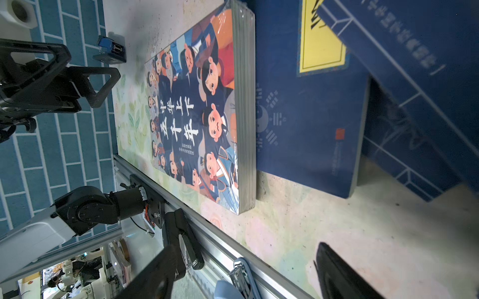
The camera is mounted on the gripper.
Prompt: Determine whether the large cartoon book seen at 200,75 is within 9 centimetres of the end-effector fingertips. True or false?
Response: false

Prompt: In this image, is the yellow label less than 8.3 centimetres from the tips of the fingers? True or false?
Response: false

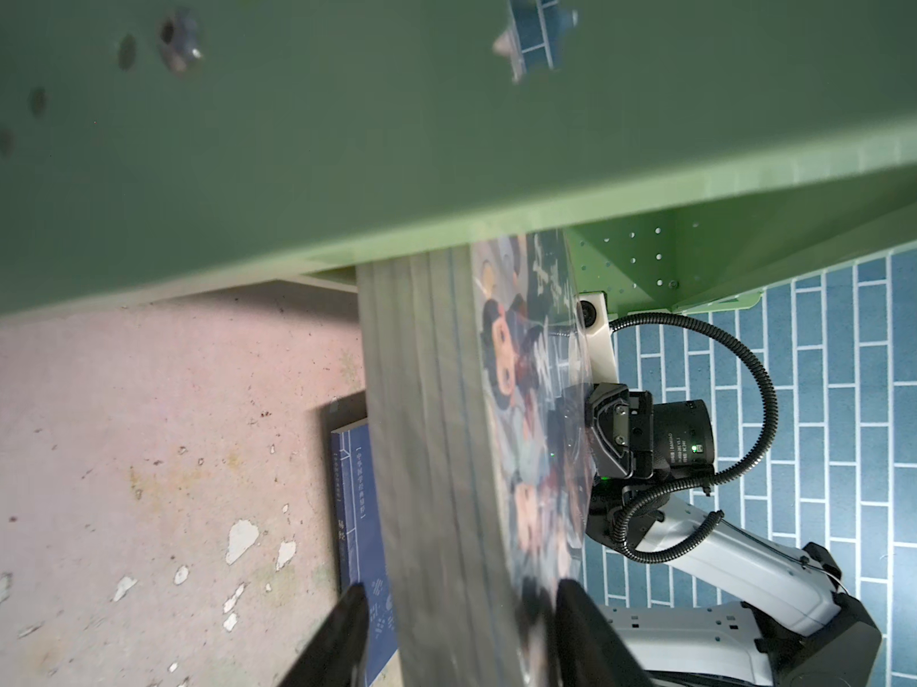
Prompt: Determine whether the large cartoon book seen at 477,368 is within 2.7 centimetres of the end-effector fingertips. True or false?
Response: false

